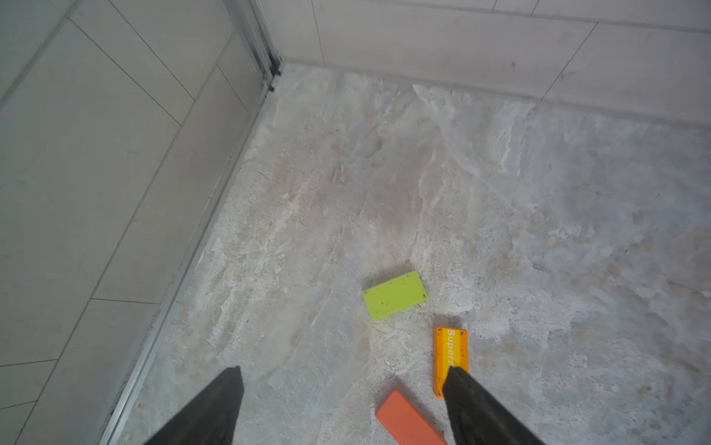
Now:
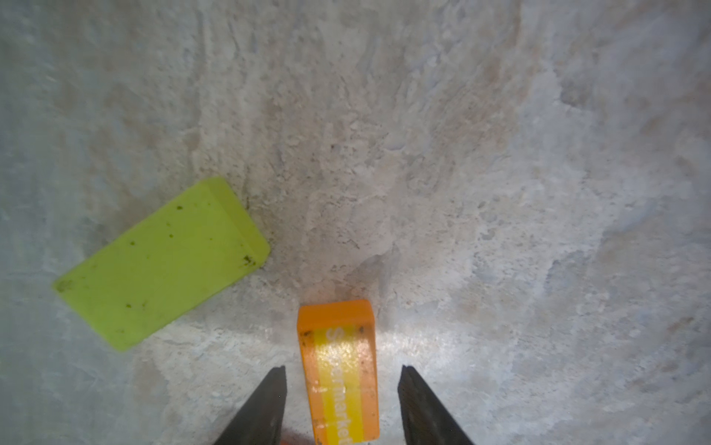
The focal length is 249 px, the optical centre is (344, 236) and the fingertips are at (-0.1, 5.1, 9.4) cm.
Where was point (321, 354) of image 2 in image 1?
[444, 340]
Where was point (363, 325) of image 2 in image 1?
[463, 332]
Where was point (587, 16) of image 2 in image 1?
[535, 245]
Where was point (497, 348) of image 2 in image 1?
[530, 376]
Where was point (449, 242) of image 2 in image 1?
[497, 312]
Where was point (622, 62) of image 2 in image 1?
[553, 259]
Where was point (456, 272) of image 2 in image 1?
[502, 326]
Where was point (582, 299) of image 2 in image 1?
[571, 356]
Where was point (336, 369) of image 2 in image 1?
[450, 351]
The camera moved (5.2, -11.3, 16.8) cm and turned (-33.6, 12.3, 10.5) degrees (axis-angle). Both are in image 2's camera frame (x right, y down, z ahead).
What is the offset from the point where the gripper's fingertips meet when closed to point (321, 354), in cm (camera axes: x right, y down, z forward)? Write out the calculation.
Same point in image 1: (444, 340)
Lens distortion: small
Corrected for the turn = (444, 340) rotated by (33.6, -12.3, -10.5) degrees = (385, 173)
Disparity in y = 173 − 354 = -181 px
Pixels from centre = 173 − 236 = -63 px
Depth = (focal length × move down − pixels from centre × move ahead) / disparity = (249 × (-11.3) − (-63) × 16.8) / (-181) = (-2813.7 − (-1058.4)) / (-181) = -1755.3 / (-181) = 9.7 cm
Right of the camera ≈ -0.9 cm
Down from the camera ≈ 4.2 cm
From the fingertips = (right, down, depth) − fingertips = (-0.9, 4.2, 9.7) − (-0.1, 5.1, 9.4) = (-0.8, -0.9, 0.3) cm
Between the fingers? maybe
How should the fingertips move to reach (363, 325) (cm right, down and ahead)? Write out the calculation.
Same point in image 1: (463, 332)
Lens distortion: small
Corrected for the turn = (463, 332) rotated by (33.6, -12.3, -10.5) degrees = (401, 163)
Disparity in y = 163 − 325 = -162 px
Pixels from centre = 163 − 236 = -73 px
Depth = (focal length × move down − pixels from centre × move ahead) / disparity = (249 × (-11.3) − (-73) × 16.8) / (-162) = (-2813.7 − (-1226.4)) / (-162) = -1587.3 / (-162) = 9.8 cm
Right of the camera ≈ 0.8 cm
Down from the camera ≈ 3.2 cm
From the fingertips = (right, down, depth) − fingertips = (0.8, 3.2, 9.8) − (-0.1, 5.1, 9.4) = (0.9, -1.9, 0.4) cm
Between the fingers? maybe
